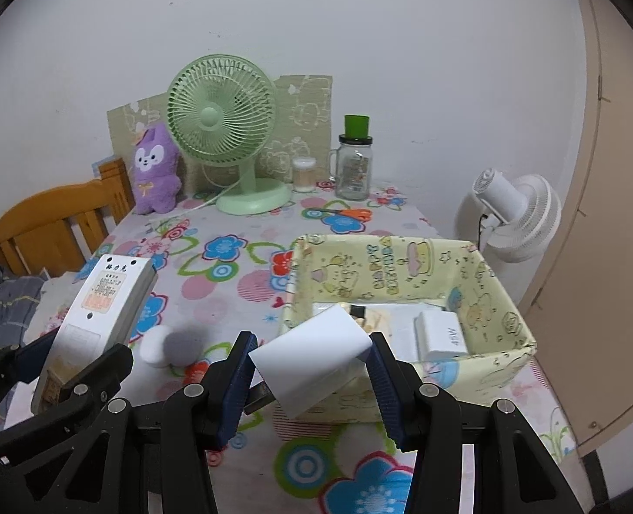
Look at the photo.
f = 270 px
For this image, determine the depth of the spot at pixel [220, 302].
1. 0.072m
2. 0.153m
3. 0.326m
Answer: 3. 0.326m
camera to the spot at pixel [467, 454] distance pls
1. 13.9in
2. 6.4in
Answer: 2. 6.4in
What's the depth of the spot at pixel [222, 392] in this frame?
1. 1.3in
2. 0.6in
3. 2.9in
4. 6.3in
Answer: 3. 2.9in
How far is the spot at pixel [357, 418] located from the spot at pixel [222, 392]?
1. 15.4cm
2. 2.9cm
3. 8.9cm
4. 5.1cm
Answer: 1. 15.4cm
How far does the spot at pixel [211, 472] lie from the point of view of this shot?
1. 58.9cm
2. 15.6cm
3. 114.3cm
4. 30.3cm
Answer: 2. 15.6cm
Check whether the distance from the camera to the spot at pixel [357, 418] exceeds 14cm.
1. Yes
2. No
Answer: 1. Yes
